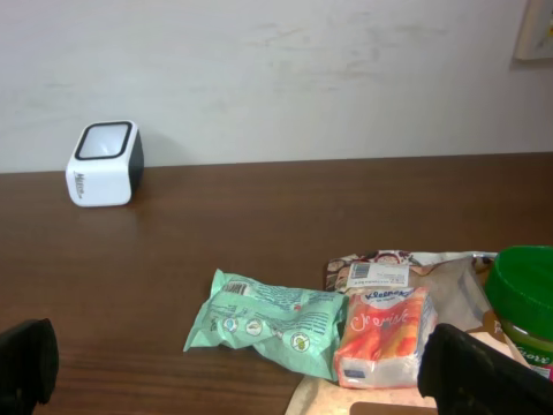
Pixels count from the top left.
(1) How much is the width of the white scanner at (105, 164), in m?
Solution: 0.110 m
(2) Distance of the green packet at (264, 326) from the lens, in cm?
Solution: 26.3 cm
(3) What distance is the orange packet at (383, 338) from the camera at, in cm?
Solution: 22.5 cm
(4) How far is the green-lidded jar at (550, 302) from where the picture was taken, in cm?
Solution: 20.7 cm
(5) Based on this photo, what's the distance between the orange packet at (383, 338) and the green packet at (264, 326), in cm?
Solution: 7.9 cm
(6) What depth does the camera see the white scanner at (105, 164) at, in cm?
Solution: 50.4 cm
